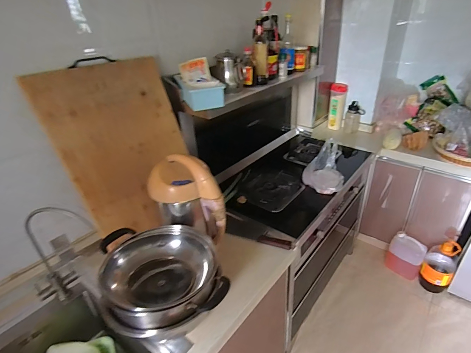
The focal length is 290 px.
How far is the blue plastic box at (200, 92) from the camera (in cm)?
98.5
